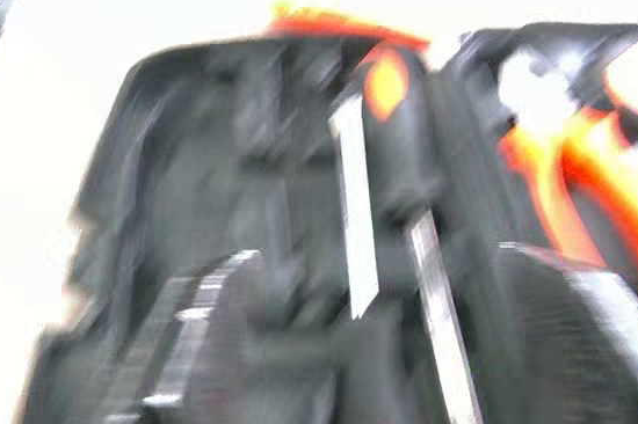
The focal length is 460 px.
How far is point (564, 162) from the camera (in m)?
0.18
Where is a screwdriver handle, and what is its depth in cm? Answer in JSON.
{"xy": [403, 169], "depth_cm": 17.3}
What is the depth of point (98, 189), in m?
0.17
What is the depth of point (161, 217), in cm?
17.6
